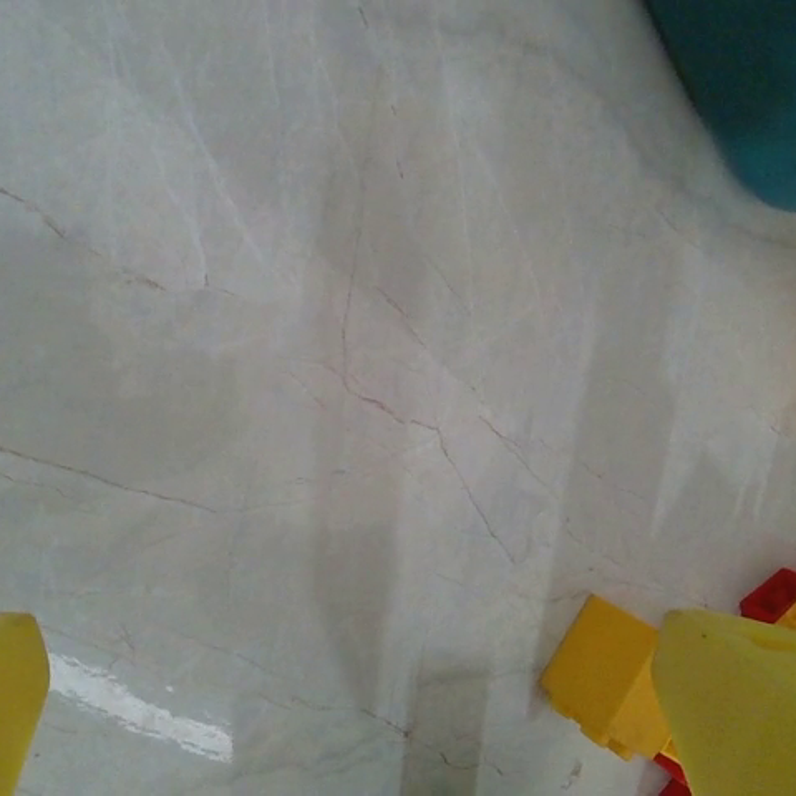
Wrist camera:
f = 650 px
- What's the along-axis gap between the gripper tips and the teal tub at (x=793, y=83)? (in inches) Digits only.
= 5.3
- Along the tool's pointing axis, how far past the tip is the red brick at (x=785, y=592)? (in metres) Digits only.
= 0.149
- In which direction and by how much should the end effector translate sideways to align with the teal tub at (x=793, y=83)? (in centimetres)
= right by 12.7
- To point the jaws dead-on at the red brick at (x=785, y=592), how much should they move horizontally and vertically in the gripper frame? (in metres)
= right by 0.194; down by 0.128
